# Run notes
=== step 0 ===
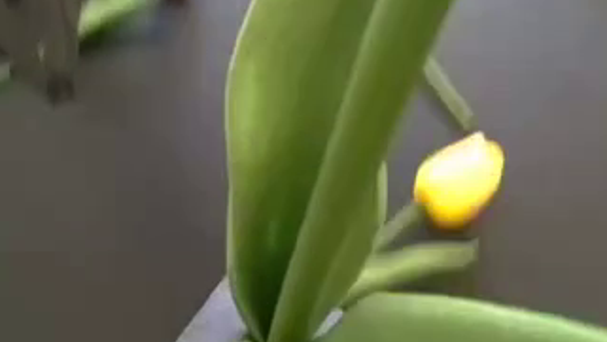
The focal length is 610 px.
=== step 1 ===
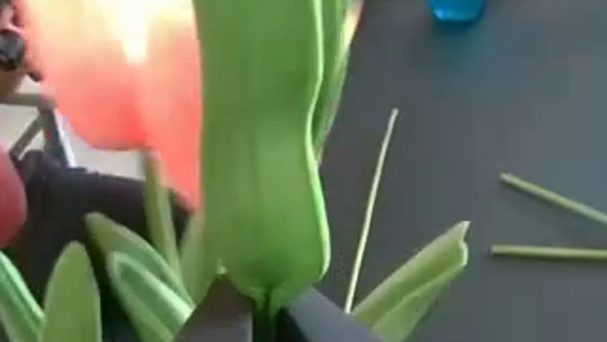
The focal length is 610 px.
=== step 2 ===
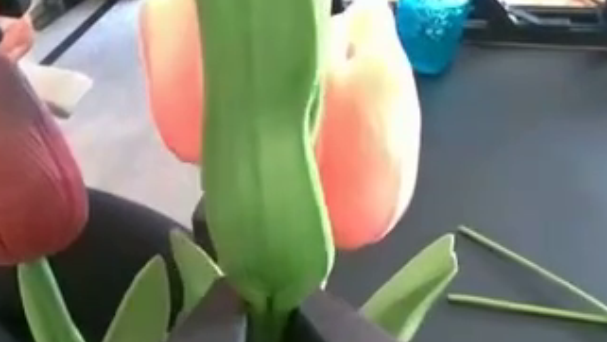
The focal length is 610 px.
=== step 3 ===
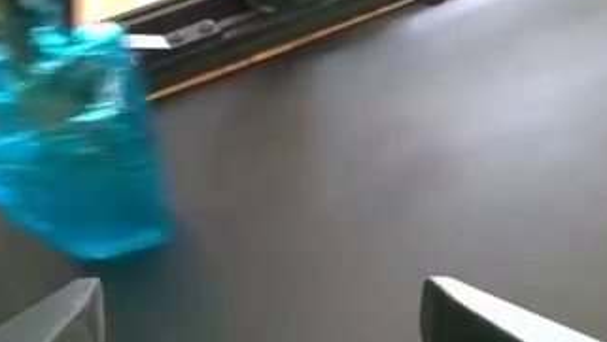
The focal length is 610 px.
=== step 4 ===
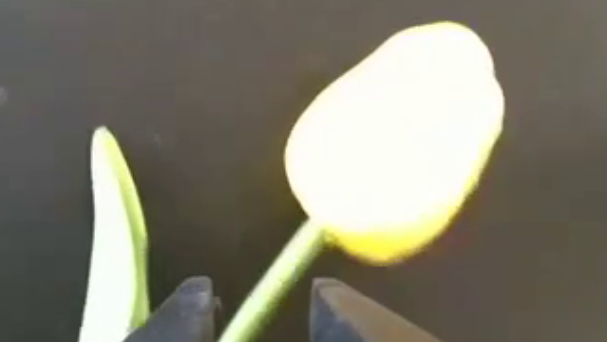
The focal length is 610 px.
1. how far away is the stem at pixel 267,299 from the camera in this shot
around 5.4 inches
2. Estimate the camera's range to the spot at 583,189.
around 6.8 inches
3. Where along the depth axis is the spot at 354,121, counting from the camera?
around 5.4 inches
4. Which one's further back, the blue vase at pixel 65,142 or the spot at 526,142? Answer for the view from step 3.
the spot at 526,142
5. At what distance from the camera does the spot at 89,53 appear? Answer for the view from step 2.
around 110.1 inches
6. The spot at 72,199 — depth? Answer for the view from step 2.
around 5.0 inches
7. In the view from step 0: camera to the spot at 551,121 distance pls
around 15.3 inches
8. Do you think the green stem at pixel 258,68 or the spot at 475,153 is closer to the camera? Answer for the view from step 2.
the green stem at pixel 258,68
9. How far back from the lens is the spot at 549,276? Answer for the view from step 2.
around 20.0 inches
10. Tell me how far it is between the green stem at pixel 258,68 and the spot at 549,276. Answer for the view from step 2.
around 18.6 inches
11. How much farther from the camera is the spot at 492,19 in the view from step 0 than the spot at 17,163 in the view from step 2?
12.6 inches
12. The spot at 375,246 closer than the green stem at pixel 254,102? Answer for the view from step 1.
no
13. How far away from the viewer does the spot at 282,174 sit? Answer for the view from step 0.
around 3.6 inches
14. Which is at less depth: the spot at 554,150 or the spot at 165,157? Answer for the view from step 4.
the spot at 165,157
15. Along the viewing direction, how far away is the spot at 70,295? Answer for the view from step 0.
around 14.4 inches
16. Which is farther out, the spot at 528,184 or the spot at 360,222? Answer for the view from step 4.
the spot at 528,184
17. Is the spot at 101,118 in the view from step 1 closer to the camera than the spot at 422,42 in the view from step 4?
yes
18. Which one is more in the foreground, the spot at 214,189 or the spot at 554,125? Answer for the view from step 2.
the spot at 214,189
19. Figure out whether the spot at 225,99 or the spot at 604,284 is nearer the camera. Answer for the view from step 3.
the spot at 604,284
